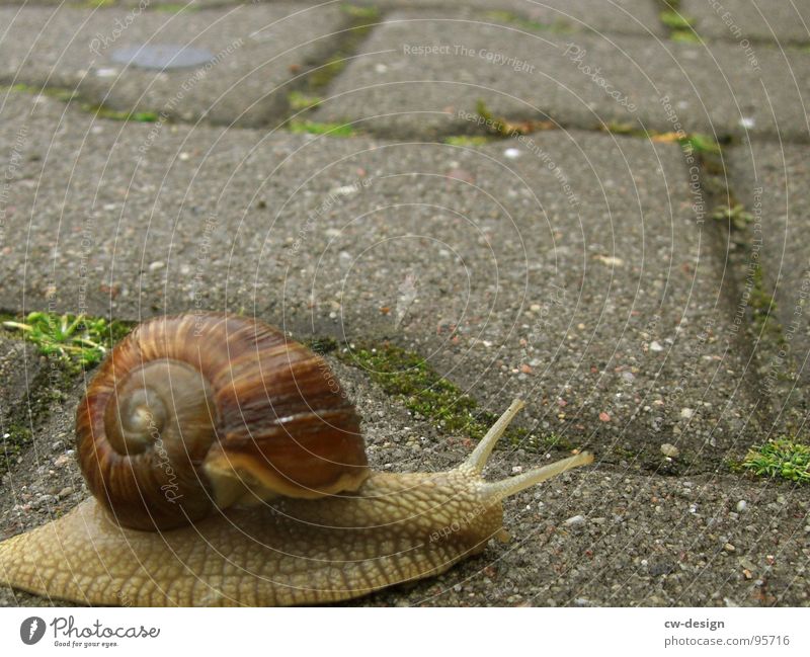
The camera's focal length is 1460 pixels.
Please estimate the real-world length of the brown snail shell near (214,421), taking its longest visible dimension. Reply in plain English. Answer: Taking its longest dimension, the brown snail shell near (214,421) measures about 3.9 centimetres.
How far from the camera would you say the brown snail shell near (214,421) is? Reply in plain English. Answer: The camera sees the brown snail shell near (214,421) at a depth of 20.2 centimetres.
